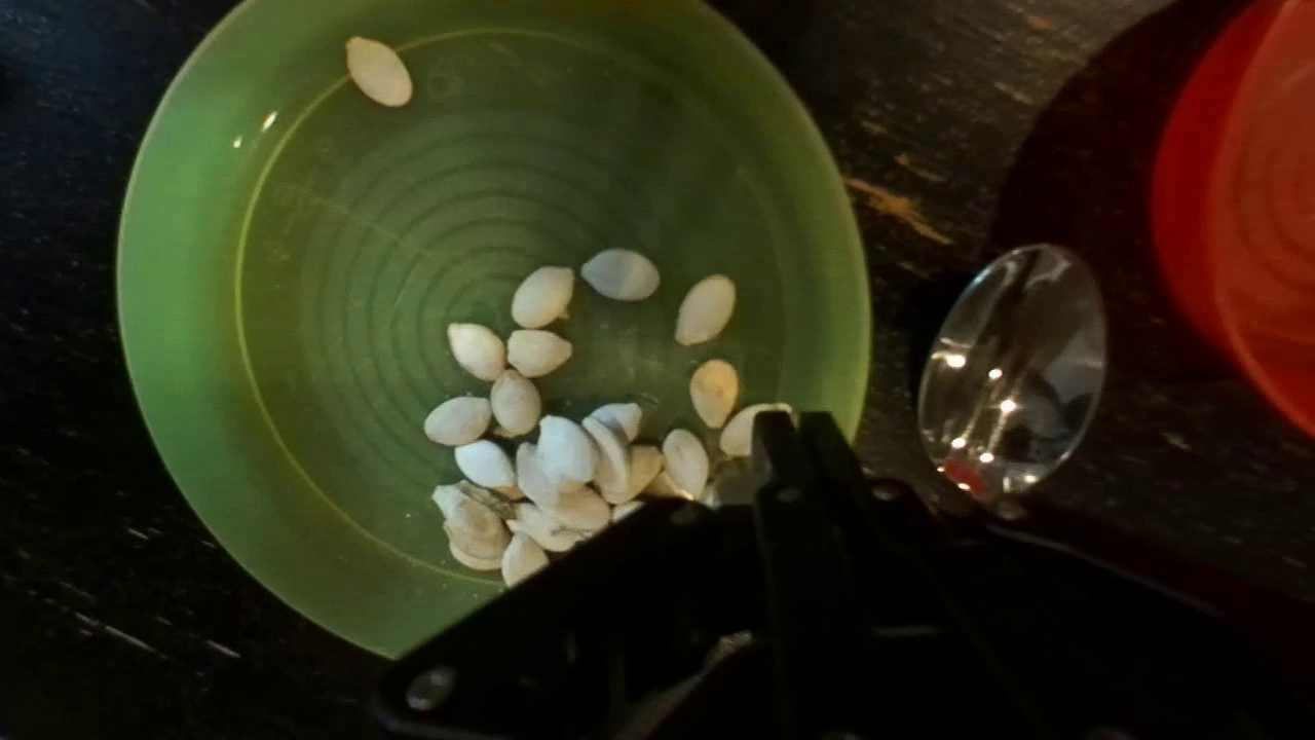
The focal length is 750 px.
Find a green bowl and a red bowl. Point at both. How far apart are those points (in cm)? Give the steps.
Green bowl: at (185, 309), depth ≈ 19.6 cm
Red bowl: at (1264, 206), depth ≈ 17.7 cm
Gap across the image ≈ 26.6 cm
Depth gap = 19.6 - 17.7 = 1.9 cm
Total distance = √(gap across the image² + depth gap²) = √(26.6² + 1.9²) = 26.7 cm
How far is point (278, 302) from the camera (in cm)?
20.1
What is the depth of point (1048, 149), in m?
0.182
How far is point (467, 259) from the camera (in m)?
0.196
